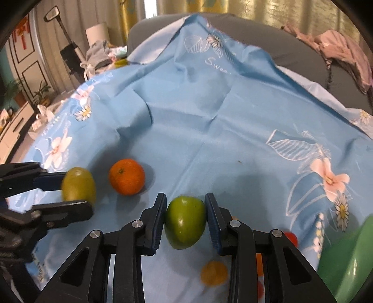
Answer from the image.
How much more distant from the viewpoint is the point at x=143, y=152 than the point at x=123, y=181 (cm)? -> About 5.6 centimetres.
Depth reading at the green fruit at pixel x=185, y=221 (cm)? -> About 9.3 centimetres.
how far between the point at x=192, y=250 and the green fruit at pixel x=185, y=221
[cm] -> About 5.8 centimetres.
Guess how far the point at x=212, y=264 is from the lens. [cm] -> About 10.3 centimetres.
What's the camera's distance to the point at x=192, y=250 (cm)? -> About 12.5 centimetres.
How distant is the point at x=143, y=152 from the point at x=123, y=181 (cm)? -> About 6.5 centimetres.
